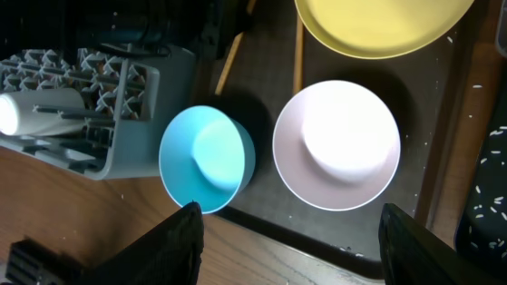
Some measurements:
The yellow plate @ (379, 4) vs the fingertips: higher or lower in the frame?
Higher.

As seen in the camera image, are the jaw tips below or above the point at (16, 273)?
Above.

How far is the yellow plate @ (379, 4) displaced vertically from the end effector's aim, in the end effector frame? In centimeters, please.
5.4 cm up.

